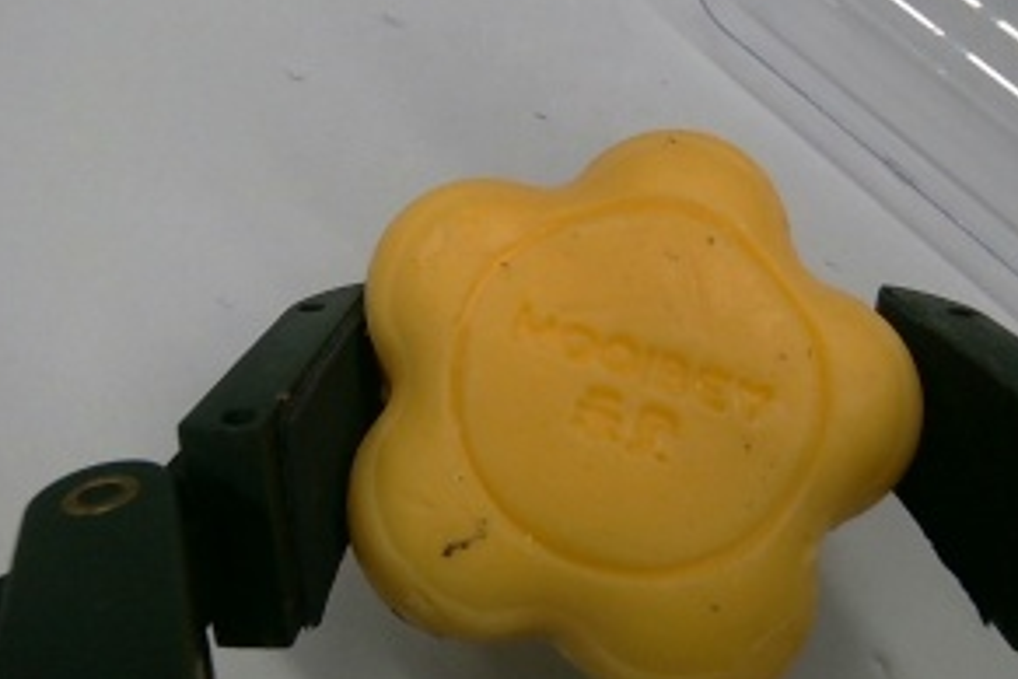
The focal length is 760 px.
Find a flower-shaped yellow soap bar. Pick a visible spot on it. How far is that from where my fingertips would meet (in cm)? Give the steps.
Where the fingertips would meet: at (618, 352), depth ~ 11.2 cm
Flower-shaped yellow soap bar: at (648, 418), depth ~ 7.0 cm
Forward = object depth - fingertip depth = 7.0 - 11.2 = -4.2 cm
Right of the fingertips ~ -0.1 cm
Down from the fingertips ~ 0.4 cm
Total distance = sqrt(forward**2 + right**2 + down**2) = sqrt((-4.2)**2 + (-0.1)**2 + 0.4**2) = 4.2 cm
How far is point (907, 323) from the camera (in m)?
0.087
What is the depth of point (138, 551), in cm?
5.7
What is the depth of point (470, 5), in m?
0.153
